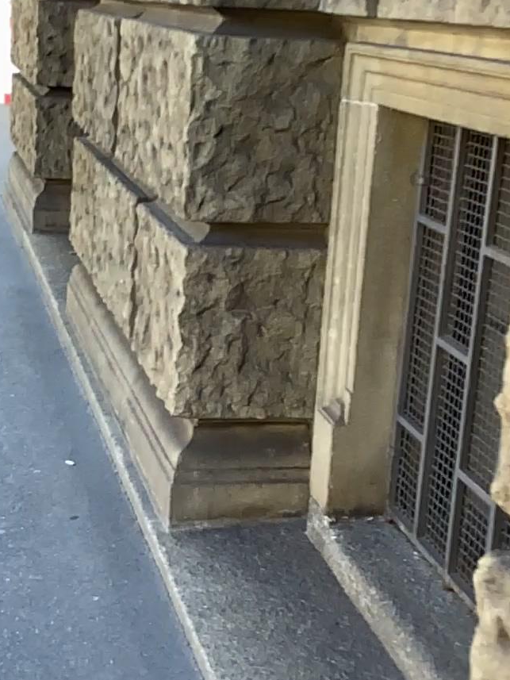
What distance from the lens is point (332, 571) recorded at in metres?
2.98

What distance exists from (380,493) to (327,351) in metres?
0.38

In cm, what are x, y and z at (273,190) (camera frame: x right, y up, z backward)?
(4, 36, -303)

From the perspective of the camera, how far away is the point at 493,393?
2.59m

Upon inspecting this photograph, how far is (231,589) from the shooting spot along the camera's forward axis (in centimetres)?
296

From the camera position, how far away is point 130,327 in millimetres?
3655

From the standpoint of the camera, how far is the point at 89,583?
304 centimetres

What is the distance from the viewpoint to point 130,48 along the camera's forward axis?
11.6 ft

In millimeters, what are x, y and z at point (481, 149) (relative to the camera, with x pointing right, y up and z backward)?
(464, 394, -2647)

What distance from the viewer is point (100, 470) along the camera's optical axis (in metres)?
3.76

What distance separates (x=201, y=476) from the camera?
325cm

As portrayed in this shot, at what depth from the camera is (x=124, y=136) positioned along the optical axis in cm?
363

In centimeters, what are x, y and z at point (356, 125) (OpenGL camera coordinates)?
(23, 50, -294)
